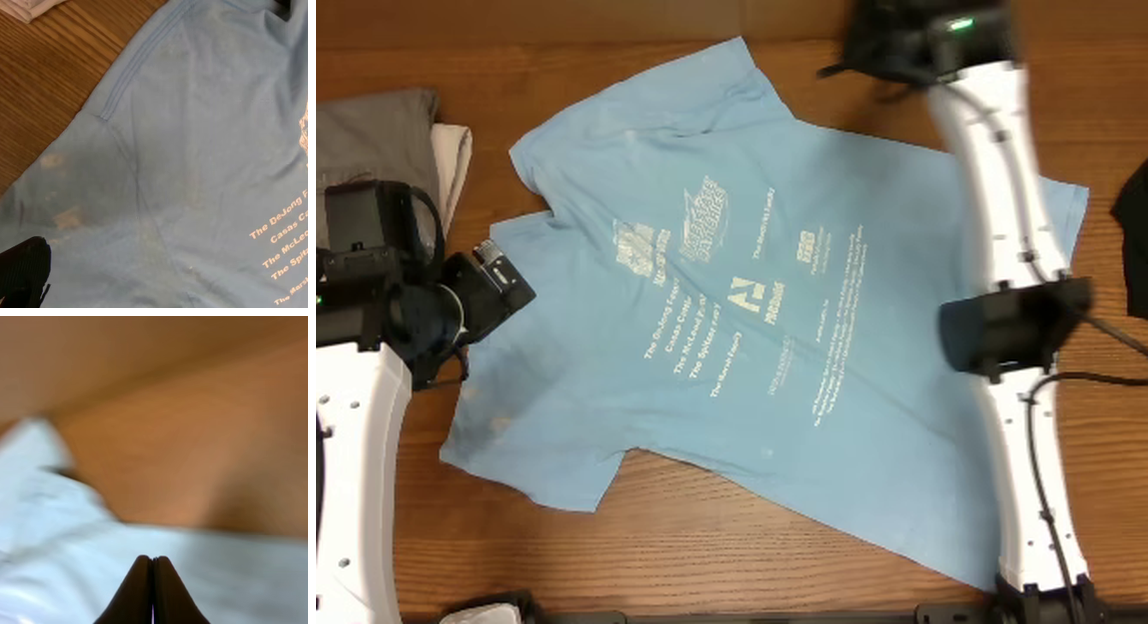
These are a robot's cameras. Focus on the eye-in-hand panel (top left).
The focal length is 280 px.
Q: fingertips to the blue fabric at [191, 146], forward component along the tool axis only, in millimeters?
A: 169
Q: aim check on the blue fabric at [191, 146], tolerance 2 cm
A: No.
